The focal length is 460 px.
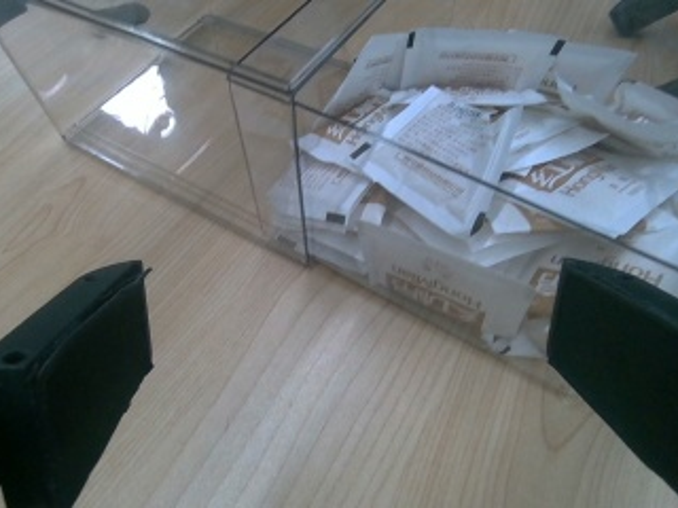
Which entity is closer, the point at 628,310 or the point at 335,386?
the point at 628,310

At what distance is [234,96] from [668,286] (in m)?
0.159

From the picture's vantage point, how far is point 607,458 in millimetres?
190

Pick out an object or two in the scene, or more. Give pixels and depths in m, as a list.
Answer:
- sachets [486, 159]: 0.167 m
- box wall [274, 159]: 0.174 m

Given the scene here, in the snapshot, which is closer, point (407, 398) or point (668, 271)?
point (668, 271)

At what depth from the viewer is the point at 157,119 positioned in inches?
7.66

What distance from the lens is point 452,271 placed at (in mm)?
175

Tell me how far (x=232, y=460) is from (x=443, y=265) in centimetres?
11.5

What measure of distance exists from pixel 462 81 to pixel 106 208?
0.667ft

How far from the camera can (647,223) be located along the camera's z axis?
177 millimetres

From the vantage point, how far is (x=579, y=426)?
0.196m

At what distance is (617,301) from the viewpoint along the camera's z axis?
0.084 meters

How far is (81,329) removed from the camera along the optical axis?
66mm

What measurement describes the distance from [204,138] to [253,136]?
32mm

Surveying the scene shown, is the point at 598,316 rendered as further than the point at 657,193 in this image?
No

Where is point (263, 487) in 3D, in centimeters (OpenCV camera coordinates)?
(-3.0, 9.2, 17.8)

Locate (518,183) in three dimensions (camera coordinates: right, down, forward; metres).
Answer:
(0.071, -0.028, 0.189)

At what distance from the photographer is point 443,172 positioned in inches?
7.01
